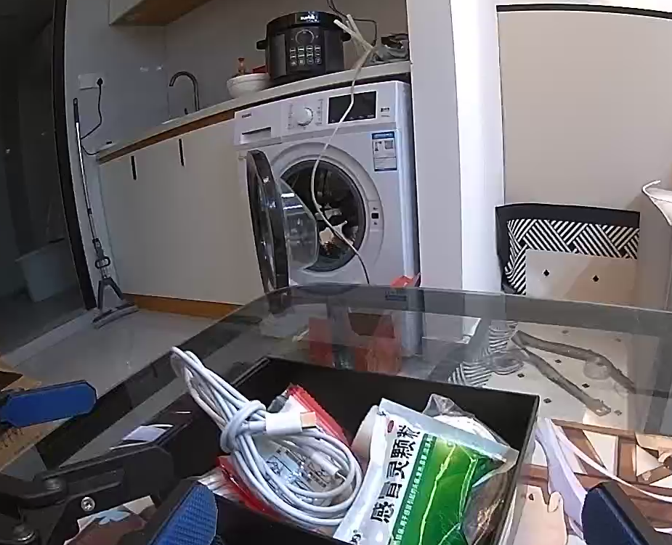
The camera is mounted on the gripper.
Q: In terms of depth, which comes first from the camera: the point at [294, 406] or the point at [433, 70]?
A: point at [294, 406]
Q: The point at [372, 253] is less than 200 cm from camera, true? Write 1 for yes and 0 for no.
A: 1
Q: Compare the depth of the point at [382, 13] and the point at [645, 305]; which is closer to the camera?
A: point at [645, 305]
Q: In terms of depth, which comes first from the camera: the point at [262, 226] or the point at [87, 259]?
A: point at [262, 226]
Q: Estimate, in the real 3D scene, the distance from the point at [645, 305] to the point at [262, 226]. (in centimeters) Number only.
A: 118
